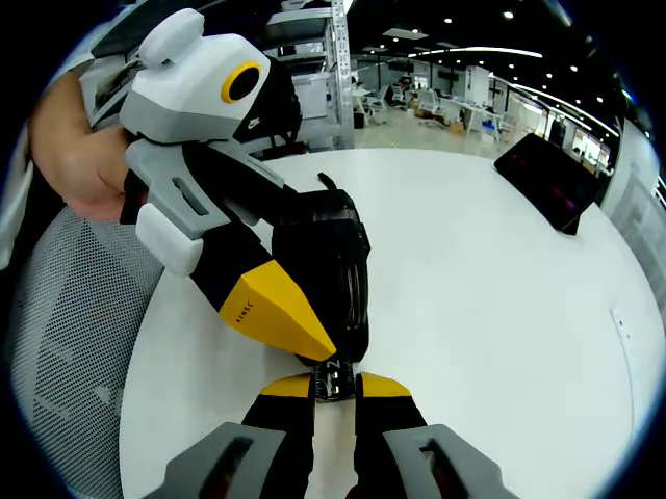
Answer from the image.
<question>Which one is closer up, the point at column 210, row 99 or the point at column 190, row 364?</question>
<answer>The point at column 210, row 99</answer>
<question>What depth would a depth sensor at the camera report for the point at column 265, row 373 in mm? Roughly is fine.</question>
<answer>131 mm</answer>
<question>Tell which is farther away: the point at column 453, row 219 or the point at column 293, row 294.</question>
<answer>The point at column 453, row 219</answer>
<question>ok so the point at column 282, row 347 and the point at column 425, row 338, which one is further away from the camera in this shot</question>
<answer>The point at column 425, row 338</answer>
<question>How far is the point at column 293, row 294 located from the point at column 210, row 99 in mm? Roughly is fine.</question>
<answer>104 mm</answer>
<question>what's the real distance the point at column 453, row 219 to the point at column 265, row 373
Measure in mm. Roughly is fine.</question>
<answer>244 mm</answer>
